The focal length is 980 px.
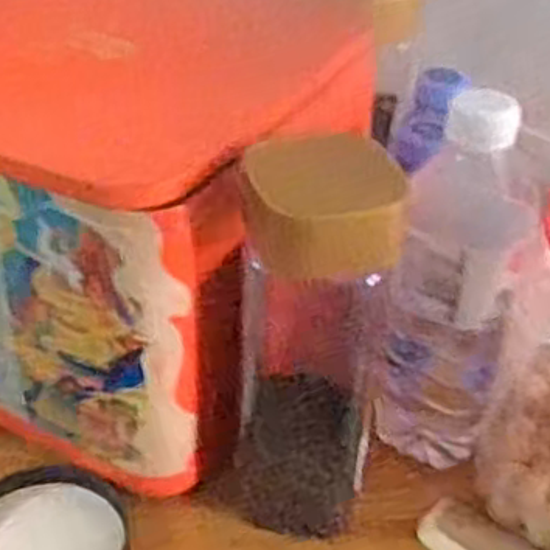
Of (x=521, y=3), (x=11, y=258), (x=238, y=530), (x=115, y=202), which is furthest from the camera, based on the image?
(x=521, y=3)

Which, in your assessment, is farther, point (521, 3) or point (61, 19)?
point (521, 3)

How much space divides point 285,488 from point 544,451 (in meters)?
0.140

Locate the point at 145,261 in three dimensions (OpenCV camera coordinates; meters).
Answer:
(-0.056, -0.006, 0.420)

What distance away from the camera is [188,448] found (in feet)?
1.613

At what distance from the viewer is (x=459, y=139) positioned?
1.495 ft

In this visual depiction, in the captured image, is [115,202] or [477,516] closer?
[115,202]

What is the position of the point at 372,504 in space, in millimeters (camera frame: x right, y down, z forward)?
(51, 121, 521)

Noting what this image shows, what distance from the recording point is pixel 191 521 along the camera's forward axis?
503 mm

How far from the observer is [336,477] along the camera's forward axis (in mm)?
488

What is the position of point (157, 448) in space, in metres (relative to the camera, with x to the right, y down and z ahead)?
(-0.058, 0.085, 0.484)

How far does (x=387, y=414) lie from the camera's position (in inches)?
21.79

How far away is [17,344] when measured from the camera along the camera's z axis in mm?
486

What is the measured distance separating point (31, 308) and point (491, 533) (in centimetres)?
25.8

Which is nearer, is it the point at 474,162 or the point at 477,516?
the point at 474,162

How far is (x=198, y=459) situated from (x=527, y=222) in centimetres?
20.3

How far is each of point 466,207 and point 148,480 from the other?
0.692ft

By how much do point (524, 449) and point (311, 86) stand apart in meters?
0.220

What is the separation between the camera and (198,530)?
0.499 metres

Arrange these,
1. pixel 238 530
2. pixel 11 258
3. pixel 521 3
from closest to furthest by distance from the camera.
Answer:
pixel 11 258 < pixel 238 530 < pixel 521 3

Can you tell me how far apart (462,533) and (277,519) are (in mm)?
95

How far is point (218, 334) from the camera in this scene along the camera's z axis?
1.583ft

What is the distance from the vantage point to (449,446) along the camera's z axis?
0.539 m
